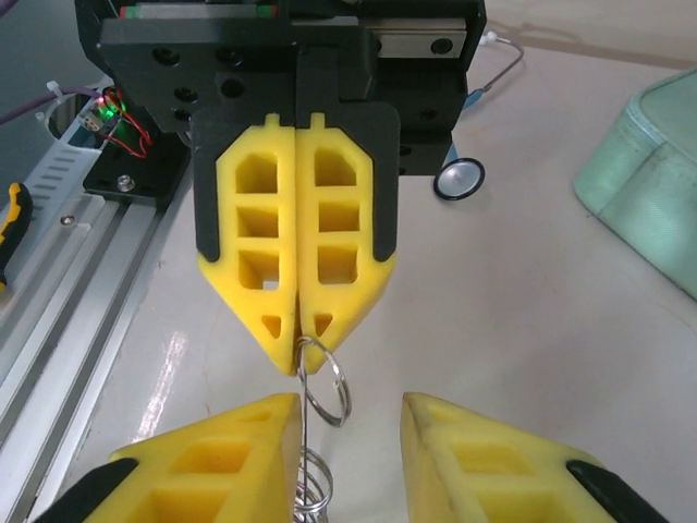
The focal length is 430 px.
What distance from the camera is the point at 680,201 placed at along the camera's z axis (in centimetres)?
32.1

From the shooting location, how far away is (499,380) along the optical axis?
286mm

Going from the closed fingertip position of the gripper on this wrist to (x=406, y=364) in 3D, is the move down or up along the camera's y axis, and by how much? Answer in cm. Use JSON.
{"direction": "down", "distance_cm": 3.5}

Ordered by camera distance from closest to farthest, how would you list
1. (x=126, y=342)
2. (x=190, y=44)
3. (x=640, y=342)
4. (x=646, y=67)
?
(x=190, y=44), (x=126, y=342), (x=640, y=342), (x=646, y=67)

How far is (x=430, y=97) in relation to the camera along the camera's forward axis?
0.132 metres

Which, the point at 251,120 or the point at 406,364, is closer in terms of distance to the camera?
the point at 251,120

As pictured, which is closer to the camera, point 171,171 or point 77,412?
point 77,412

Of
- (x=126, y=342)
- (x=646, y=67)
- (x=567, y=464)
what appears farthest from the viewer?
(x=646, y=67)

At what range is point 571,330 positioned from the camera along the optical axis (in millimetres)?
314

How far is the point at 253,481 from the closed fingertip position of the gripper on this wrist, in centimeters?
3.8

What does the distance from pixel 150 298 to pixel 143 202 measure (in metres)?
0.088

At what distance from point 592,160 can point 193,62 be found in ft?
1.244

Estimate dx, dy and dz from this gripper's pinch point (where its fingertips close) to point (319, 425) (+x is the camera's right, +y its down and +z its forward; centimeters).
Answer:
(-1.7, 6.5, 16.4)

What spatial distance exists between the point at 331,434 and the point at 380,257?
0.183 metres

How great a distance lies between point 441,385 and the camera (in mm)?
280

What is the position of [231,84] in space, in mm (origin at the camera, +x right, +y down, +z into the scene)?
(-31, -47, 113)

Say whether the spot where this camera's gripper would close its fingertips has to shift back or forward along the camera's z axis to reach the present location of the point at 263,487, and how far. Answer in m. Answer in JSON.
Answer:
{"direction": "back", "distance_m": 0.036}

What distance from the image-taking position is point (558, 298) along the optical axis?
330 mm

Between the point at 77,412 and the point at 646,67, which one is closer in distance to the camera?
the point at 77,412

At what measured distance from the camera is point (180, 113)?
12.9 cm

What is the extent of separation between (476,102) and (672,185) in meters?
0.217

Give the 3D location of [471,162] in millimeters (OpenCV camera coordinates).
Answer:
(110, -87, 377)

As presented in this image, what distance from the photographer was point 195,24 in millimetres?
104

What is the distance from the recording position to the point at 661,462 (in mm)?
265

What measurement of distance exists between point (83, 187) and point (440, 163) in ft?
1.021

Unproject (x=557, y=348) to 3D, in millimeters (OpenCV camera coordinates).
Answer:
(151, 62, 305)

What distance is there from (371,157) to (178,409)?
0.708 ft
